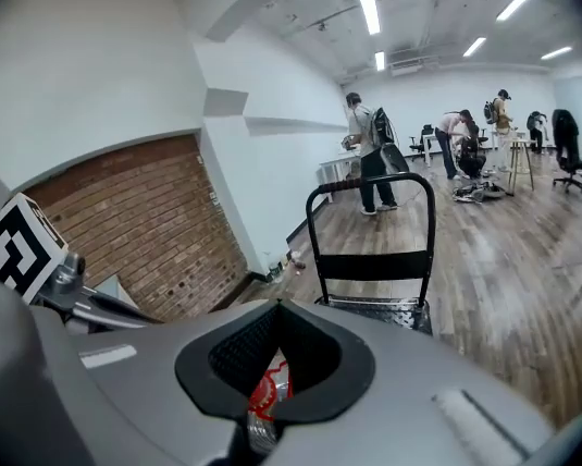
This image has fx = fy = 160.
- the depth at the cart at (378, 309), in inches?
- I'd say 30.1 inches.
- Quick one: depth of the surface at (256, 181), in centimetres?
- Roughly 130.7 centimetres.
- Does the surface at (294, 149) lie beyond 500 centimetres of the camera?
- nope
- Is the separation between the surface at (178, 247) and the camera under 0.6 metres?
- nope
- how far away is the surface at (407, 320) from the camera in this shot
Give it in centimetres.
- Around 65.3 centimetres.
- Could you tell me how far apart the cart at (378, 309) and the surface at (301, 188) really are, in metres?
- 1.861 metres or so.
